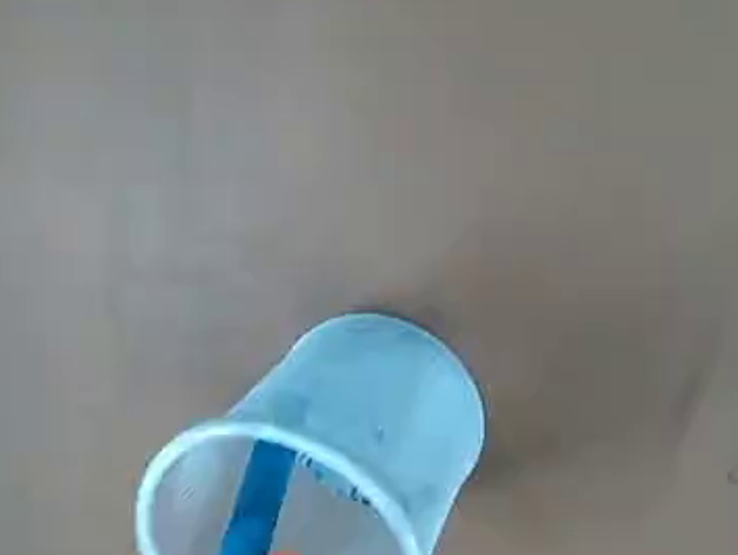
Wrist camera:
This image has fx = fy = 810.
Of the pair the blue pen located at (252, 510) and the spot at (377, 244), the one farther out is the spot at (377, 244).
Of the pair the spot at (375, 425) and the spot at (167, 156), the one farther out is the spot at (167, 156).
The distance between the lens and the spot at (352, 362) is 26.0 centimetres.
